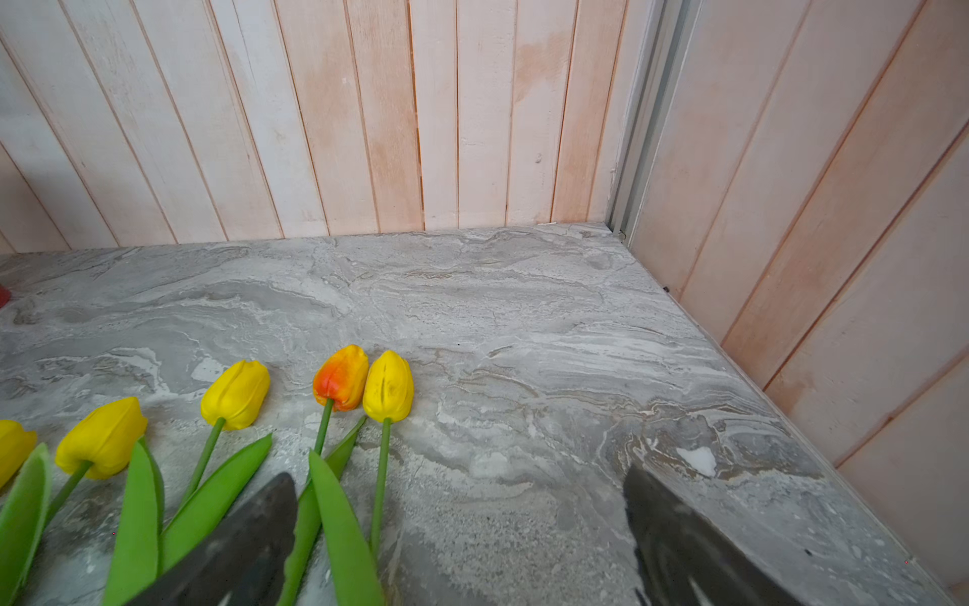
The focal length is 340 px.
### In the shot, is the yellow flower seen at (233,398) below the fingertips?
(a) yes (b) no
b

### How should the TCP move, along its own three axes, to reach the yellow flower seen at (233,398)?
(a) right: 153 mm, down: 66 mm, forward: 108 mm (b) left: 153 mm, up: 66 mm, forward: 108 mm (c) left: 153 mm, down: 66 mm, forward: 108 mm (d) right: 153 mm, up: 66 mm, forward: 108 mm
c

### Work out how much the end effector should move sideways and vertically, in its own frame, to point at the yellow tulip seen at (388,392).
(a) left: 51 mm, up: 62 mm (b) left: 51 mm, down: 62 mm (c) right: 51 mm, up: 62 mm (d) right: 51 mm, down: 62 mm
b

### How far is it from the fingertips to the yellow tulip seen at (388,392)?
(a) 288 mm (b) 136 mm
b

